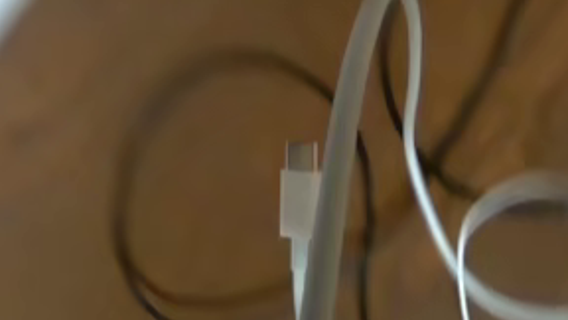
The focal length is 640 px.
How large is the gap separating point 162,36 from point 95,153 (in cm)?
9.2

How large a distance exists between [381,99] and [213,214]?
0.415 feet

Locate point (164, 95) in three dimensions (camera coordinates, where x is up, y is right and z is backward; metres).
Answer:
(0.043, -0.080, -0.427)

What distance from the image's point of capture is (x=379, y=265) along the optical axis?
37.4cm

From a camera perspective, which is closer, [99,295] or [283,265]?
[283,265]

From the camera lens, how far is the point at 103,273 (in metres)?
0.425

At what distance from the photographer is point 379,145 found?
38.2 cm

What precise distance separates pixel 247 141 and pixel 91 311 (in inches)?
6.13

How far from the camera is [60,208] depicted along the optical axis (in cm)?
44.0

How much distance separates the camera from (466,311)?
1.172 ft

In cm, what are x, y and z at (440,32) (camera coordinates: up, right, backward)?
(7.5, 9.2, -38.0)

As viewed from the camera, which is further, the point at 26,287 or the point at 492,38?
the point at 26,287

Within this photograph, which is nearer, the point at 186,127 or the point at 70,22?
the point at 186,127

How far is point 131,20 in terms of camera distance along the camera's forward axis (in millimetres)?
441

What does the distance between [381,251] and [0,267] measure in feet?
0.886

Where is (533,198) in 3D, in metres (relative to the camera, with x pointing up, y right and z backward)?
(-0.021, 0.137, -0.354)

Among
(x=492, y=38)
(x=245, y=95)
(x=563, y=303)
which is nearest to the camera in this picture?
(x=563, y=303)

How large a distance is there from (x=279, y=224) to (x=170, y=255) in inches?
2.99

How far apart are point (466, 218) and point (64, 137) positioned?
0.901 ft

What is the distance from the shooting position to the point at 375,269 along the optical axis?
1.228 feet

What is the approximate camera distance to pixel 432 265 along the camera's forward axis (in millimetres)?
365

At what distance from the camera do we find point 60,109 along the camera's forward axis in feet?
1.476

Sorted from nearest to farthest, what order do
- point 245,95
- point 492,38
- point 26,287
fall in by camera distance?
1. point 492,38
2. point 245,95
3. point 26,287
